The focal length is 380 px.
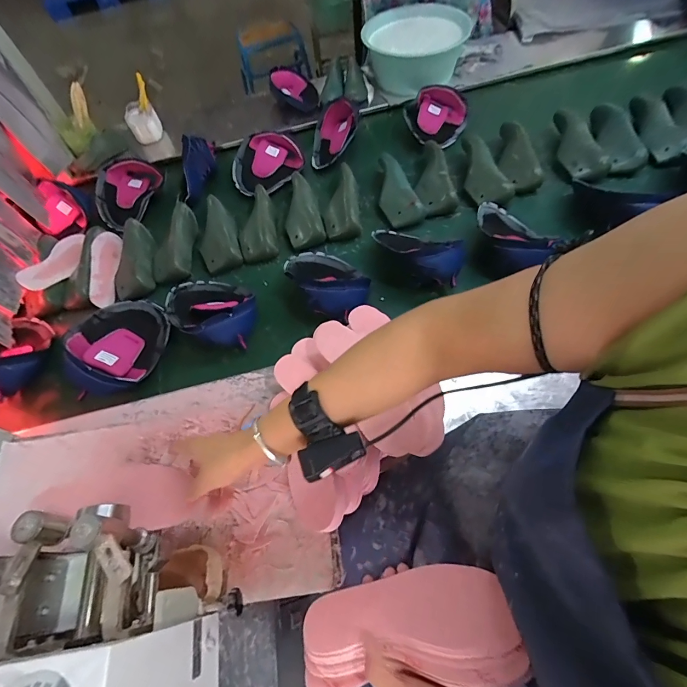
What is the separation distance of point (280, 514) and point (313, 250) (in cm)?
59.3

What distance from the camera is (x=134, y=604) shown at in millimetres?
458

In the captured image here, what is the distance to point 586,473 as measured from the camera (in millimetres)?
228

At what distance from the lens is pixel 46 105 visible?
43.40 inches

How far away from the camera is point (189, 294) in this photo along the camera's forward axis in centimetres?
84.3

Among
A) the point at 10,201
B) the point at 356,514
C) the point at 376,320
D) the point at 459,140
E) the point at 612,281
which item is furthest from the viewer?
the point at 459,140

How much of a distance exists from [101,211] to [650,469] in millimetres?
1236

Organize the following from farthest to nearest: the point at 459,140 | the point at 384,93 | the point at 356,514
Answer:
the point at 384,93, the point at 459,140, the point at 356,514

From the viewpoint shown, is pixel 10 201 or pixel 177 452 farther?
pixel 10 201

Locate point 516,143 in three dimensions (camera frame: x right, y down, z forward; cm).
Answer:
(44.6, -51.5, 96.9)

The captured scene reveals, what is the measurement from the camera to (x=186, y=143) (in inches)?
39.13

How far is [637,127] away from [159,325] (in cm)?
129.6

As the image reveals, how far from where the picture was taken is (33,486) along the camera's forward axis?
2.022ft

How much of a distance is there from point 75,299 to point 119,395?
0.314 metres

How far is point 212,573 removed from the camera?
49.7 centimetres

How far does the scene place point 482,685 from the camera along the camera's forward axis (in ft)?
1.090

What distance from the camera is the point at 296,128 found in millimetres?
1297

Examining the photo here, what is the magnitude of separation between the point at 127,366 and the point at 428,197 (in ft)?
2.561

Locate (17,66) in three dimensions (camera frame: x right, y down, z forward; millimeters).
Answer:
(-882, -750, 1017)

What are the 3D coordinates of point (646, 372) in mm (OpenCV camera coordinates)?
(172, 17, 213)

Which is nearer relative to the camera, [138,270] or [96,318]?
[96,318]

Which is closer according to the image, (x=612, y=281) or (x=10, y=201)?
(x=612, y=281)

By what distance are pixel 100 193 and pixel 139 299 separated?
42.8cm
